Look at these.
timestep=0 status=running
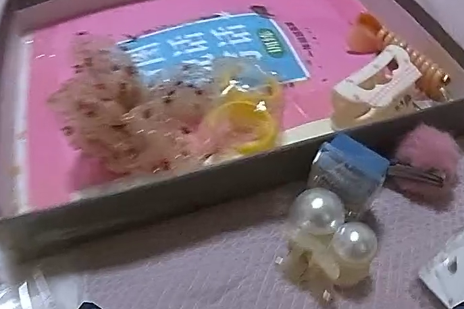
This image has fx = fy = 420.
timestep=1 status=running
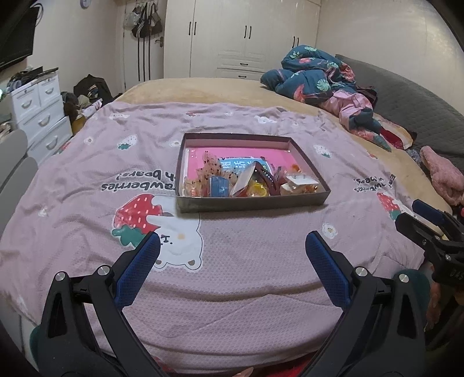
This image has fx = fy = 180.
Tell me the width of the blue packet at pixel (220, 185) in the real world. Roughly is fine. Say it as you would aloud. thirty-three millimetres
